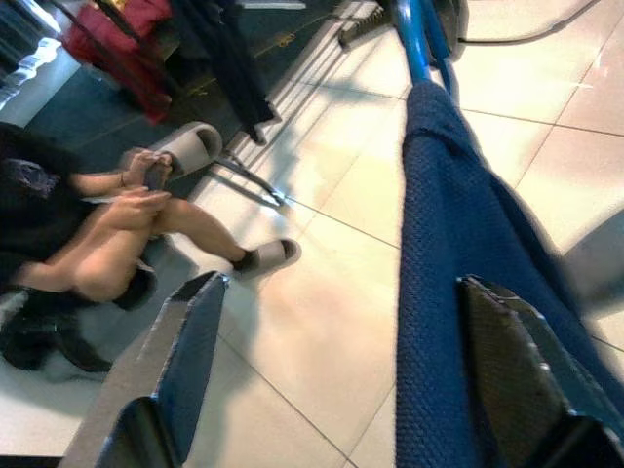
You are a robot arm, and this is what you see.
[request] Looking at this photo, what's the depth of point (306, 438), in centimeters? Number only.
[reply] 89.7
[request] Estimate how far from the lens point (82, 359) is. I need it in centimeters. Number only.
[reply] 95.7
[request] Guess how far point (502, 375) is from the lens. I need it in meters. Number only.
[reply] 0.080
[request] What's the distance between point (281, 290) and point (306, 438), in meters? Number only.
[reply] 0.401
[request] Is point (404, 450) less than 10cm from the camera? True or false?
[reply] True.
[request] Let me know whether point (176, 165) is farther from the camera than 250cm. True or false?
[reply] False.
